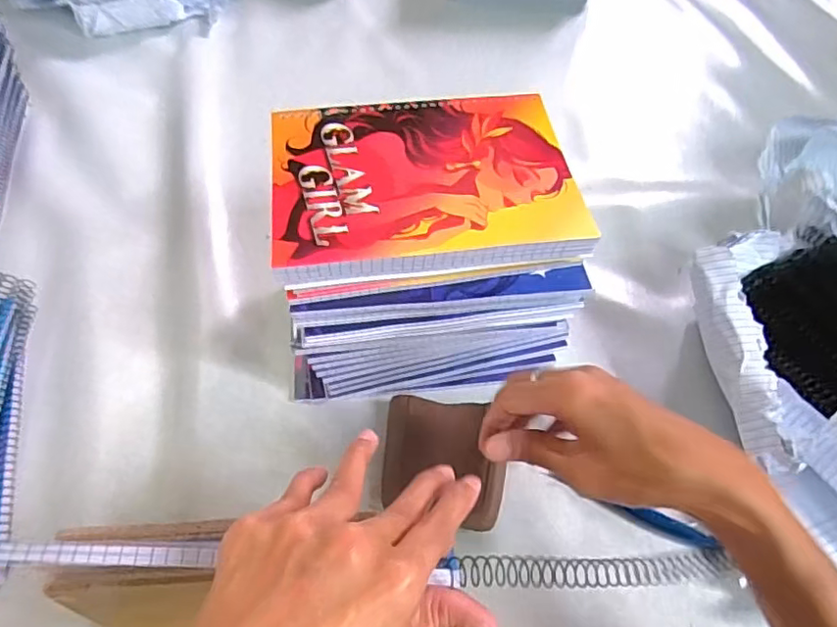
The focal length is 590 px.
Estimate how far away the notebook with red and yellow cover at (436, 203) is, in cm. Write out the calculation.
Endpoints: (271, 216), (577, 185)
True size ≈ 20.5 cm
Size in pixels = √((577 - 271)² + (216 - 185)²) = 308 px
Depth = focal length · true size / size in pixels = 590 · 20.5 / 308 = 39.3 cm
